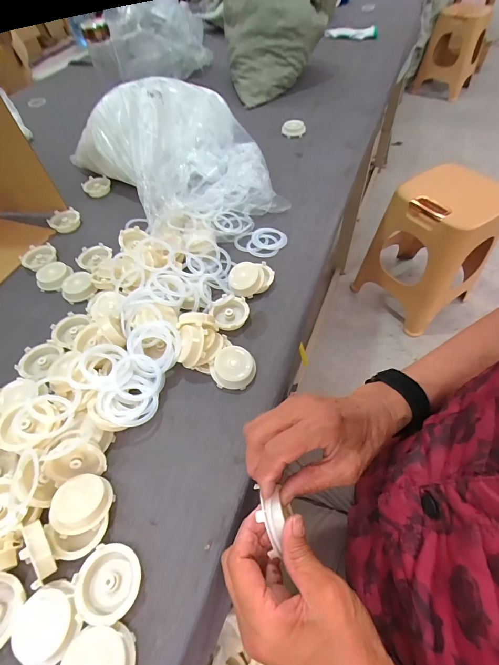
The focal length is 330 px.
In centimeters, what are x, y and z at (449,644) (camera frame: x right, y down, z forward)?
(12.2, 19.0, 20.2)

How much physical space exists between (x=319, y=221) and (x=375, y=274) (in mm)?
761

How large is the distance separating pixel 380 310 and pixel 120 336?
1.177 m

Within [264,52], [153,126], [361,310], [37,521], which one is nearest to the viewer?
[37,521]

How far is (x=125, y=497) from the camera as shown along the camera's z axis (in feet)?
1.162

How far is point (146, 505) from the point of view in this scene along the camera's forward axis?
1.144 ft

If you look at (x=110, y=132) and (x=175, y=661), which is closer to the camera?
(x=175, y=661)

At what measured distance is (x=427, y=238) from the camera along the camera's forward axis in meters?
1.039

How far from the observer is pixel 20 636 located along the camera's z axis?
0.926ft

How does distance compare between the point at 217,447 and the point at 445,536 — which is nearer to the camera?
the point at 445,536

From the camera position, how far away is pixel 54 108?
3.658ft

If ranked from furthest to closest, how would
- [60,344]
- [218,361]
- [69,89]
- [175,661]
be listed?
[69,89] → [60,344] → [218,361] → [175,661]

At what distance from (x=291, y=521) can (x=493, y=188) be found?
3.931ft

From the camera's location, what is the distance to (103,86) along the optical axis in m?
0.953

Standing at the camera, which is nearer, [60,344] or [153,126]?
[60,344]

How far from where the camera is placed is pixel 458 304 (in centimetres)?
139.1

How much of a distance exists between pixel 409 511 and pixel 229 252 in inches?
17.41

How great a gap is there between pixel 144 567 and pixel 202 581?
5.8 centimetres

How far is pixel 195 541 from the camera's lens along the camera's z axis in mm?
326

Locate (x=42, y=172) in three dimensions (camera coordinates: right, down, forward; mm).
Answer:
(-383, -297, 615)

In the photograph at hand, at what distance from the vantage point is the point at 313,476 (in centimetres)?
27.5

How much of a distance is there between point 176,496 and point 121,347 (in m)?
0.195

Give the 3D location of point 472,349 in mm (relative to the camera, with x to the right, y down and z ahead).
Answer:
(228, 17, 340)
